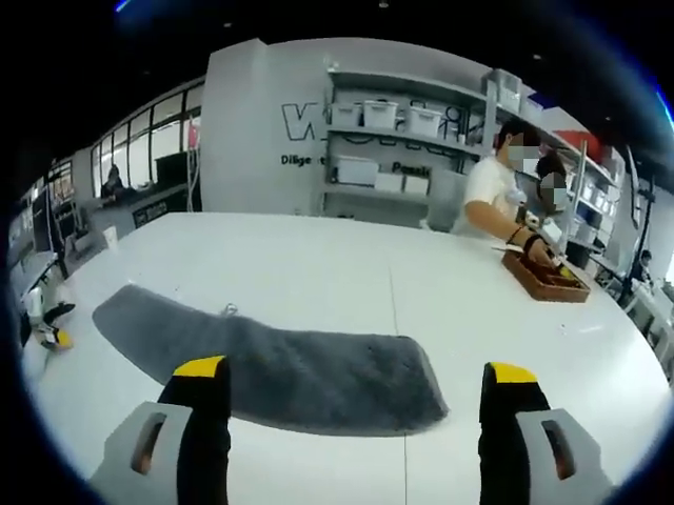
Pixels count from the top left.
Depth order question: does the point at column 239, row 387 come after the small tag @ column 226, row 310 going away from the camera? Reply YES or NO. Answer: NO
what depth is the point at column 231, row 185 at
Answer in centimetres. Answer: Depth: 241.2 centimetres.
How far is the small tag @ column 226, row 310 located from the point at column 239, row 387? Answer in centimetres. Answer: roughly 18.4 centimetres
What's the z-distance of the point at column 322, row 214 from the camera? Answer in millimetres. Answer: About 2529 millimetres.
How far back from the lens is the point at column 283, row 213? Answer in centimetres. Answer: The depth is 261.1 centimetres.
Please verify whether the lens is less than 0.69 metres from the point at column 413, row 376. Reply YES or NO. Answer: YES
